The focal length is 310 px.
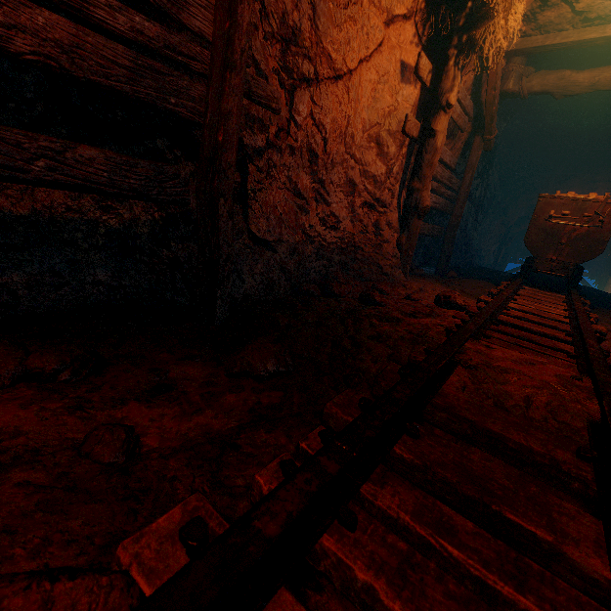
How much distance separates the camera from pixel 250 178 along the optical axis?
290 cm

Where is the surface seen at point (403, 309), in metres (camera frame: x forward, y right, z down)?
(3.10, 0.96, 0.04)

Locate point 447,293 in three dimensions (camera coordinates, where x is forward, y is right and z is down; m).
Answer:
(3.36, 1.51, -0.13)

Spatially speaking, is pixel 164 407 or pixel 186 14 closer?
pixel 164 407

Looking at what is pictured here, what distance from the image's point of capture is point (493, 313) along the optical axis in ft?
9.98

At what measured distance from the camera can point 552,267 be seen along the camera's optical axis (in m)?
4.86

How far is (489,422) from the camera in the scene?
1.30 metres

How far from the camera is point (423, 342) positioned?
6.89ft

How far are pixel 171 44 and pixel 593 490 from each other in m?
2.92

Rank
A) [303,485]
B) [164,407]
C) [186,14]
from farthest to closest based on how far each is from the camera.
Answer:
1. [186,14]
2. [164,407]
3. [303,485]

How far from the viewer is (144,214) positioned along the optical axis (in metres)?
2.42

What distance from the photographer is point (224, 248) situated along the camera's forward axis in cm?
222

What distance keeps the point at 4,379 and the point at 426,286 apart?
470 centimetres

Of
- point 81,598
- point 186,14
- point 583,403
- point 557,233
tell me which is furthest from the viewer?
point 557,233

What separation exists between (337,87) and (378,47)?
1224mm

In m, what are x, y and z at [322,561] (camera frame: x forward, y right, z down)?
(0.75, 0.04, 0.61)

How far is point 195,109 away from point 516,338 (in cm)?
293

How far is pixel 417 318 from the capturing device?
9.06 ft

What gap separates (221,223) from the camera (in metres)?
2.14

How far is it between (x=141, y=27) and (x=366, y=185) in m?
3.35

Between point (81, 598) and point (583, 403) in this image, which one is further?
point (583, 403)

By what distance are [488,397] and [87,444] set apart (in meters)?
1.69
